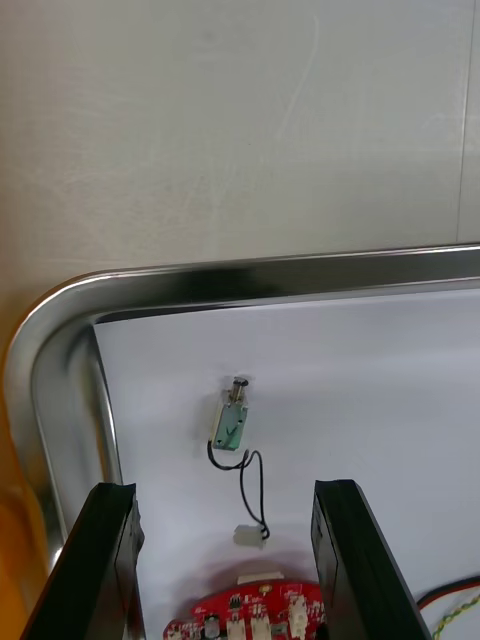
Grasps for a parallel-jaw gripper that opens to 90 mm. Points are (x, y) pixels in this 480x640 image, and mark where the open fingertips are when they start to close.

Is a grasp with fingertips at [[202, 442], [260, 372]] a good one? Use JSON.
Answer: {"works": false, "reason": "slips"}

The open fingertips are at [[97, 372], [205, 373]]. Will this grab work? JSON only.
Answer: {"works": false, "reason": "misses"}

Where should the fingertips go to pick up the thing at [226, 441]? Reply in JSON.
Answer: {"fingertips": [[190, 400], [270, 417]]}

